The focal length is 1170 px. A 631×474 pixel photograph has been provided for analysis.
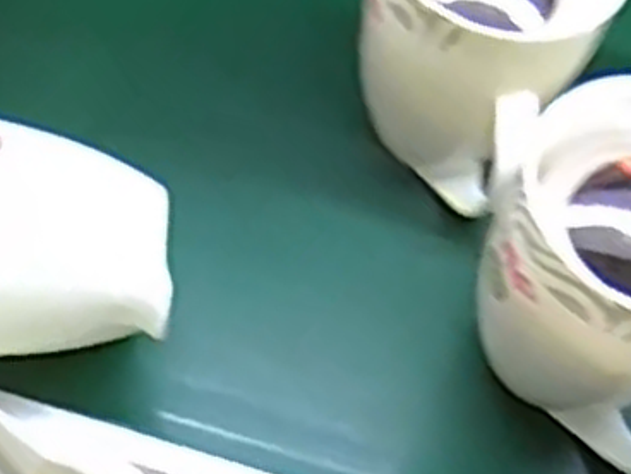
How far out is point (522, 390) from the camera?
748 mm

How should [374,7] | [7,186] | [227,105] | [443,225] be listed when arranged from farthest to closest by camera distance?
[227,105] > [443,225] > [374,7] > [7,186]

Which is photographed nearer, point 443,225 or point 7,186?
point 7,186

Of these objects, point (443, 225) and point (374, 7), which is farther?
point (443, 225)

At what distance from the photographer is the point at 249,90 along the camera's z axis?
96.3 cm

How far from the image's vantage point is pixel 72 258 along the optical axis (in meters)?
0.65

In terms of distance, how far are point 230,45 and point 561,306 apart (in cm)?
45.1

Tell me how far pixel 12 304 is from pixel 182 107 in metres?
0.36

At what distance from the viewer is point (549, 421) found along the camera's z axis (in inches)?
31.01

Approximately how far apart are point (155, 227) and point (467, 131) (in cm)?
23.8

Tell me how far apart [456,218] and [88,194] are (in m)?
0.30

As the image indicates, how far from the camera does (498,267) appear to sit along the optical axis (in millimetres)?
671

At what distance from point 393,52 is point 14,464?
386mm

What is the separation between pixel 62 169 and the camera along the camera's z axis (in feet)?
2.18

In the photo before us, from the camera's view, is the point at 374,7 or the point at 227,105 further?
the point at 227,105

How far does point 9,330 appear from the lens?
0.66 meters

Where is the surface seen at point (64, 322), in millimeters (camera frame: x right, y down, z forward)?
(-144, 49, 662)

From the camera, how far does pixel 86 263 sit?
0.65m

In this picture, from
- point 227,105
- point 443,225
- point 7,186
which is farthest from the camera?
point 227,105

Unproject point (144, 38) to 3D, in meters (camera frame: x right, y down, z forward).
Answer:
(-0.148, -0.172, 1.007)

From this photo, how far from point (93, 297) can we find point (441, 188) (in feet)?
0.95

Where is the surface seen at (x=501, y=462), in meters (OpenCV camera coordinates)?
(0.122, 0.150, 0.797)

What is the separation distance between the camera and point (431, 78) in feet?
2.53
